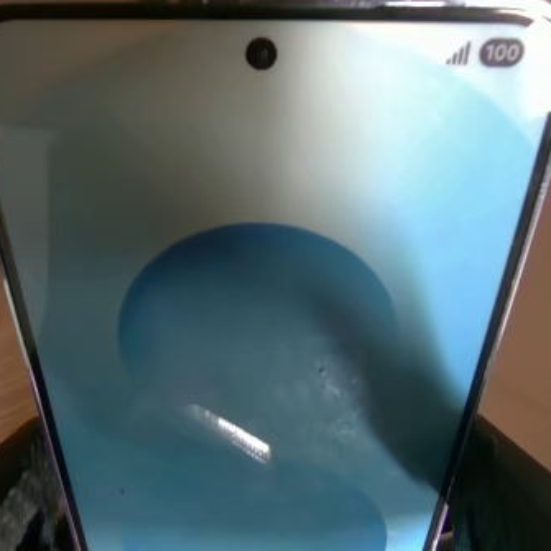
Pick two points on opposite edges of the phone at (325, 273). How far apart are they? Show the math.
Real span ≈ 7.7 cm
Edge pixels: (4, 273), (518, 273)
Span in pixels = 518 − 4 = 514 px
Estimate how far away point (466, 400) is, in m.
0.088
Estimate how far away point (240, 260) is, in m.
0.078
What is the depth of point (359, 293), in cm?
8.0
